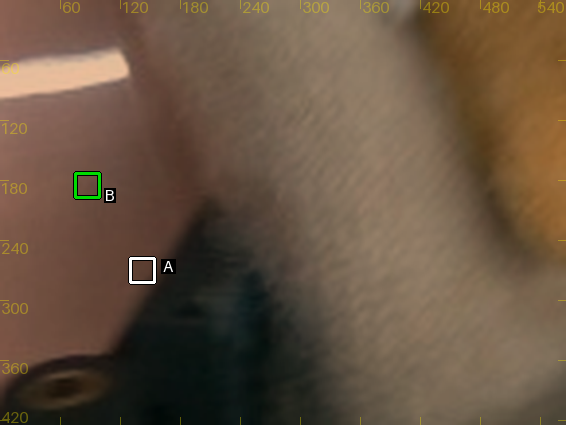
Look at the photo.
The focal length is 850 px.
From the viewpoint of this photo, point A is 0.136m away.
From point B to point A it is 0.016m.
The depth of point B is 0.138m.
